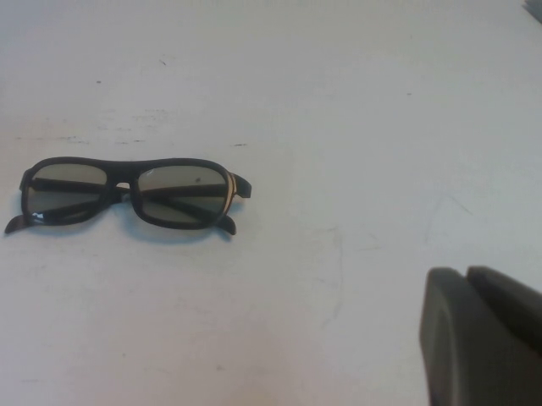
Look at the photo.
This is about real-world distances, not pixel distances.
d(the point at [484, 371], the point at [223, 255]): 246 mm
the point at [120, 108] observed depth: 432 mm
farthest of the point at [534, 303] and the point at [484, 371]: the point at [534, 303]
which nearer the point at [298, 91] vs the point at [223, 255]: the point at [223, 255]
Euclidean distance the point at [298, 91] to the point at [135, 228]: 197 mm
range to the point at [473, 164]: 367 mm
depth to the point at [135, 228]: 329 mm
